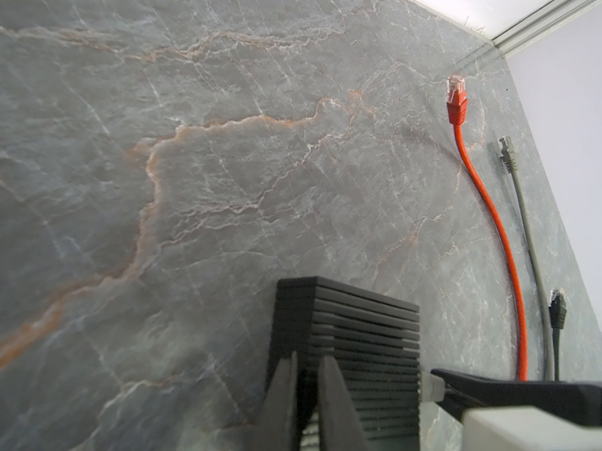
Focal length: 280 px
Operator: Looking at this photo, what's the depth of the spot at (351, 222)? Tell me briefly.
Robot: About 6.5 in from the camera.
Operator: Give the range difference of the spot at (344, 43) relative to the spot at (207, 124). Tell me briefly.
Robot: By about 3.0 in.
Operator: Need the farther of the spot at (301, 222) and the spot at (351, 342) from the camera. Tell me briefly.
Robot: The spot at (301, 222).
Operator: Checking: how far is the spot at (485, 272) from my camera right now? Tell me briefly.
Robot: That's 10.2 in.
